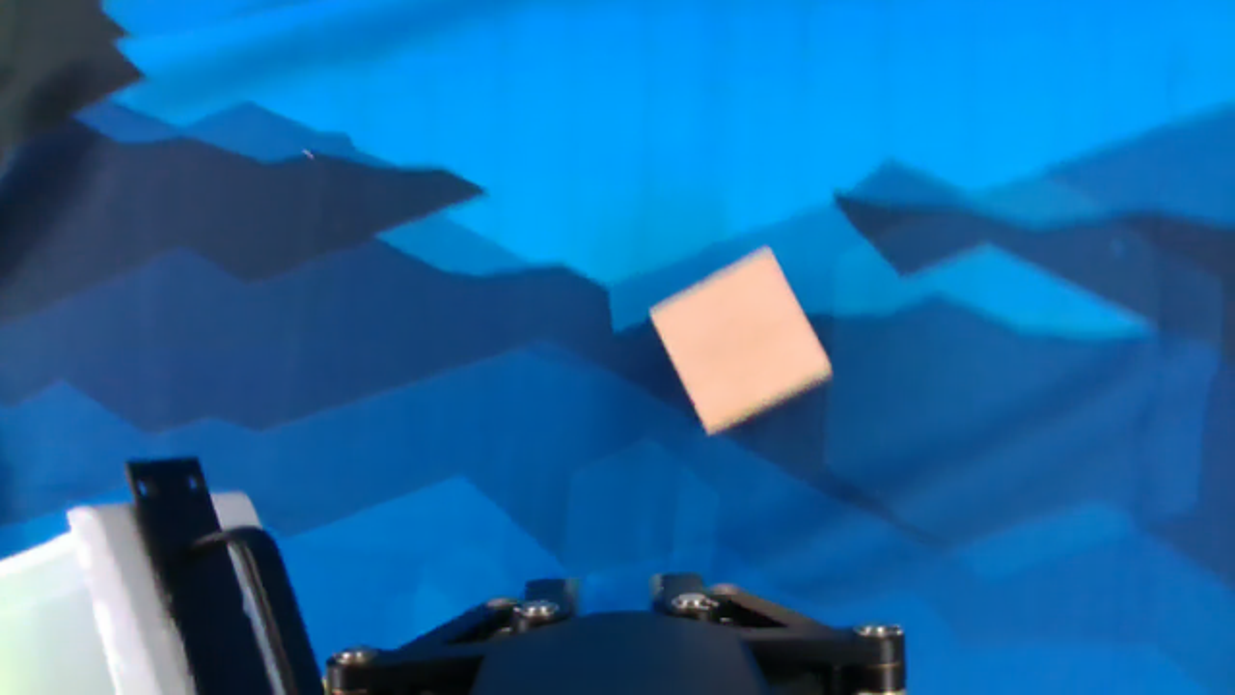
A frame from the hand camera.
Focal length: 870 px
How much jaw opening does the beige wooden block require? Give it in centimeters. 6.0
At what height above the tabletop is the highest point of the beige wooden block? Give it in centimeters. 5.7
